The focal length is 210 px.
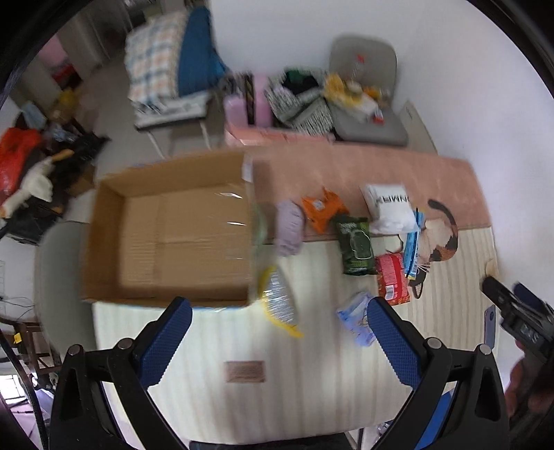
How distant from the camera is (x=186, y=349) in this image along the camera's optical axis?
0.330 metres

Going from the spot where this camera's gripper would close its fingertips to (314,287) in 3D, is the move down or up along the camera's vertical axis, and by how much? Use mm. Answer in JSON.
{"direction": "down", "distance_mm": 60}

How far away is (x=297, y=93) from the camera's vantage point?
0.869m

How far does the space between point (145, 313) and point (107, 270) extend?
118 millimetres

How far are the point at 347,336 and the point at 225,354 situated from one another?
226 mm

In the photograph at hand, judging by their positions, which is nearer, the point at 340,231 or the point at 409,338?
the point at 409,338

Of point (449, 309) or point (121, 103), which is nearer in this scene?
point (449, 309)

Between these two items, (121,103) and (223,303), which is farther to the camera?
(121,103)

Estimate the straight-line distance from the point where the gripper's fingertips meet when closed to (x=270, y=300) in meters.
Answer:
0.243

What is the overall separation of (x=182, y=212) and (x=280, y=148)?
249 mm

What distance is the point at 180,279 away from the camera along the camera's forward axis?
0.362 metres

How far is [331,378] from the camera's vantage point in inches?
12.83

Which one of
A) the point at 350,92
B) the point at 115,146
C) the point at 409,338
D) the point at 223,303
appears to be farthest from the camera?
the point at 115,146

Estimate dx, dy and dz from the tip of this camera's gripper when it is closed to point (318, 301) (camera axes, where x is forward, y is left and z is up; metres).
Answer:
(0.233, -0.070, -0.085)

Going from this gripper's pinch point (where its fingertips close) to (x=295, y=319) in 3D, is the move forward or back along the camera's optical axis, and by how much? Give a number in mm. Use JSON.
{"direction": "forward", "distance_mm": 223}

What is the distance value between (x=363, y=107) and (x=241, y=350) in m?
1.010

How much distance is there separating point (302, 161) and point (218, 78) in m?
0.734

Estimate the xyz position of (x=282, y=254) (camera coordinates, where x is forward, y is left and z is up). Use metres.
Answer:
(0.380, -0.007, -0.036)

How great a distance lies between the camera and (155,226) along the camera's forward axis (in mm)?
384

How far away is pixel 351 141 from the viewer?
0.848 metres

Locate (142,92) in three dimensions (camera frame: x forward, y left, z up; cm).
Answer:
(69.9, 66.6, 69.2)

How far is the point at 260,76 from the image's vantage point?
836 mm

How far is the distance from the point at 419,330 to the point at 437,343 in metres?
0.407

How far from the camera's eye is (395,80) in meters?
0.780

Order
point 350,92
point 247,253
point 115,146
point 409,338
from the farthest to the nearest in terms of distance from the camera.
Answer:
point 115,146, point 350,92, point 247,253, point 409,338

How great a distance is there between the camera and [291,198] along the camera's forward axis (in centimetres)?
41.0

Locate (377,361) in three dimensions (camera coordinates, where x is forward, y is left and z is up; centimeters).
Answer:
(33.4, -19.6, -25.1)
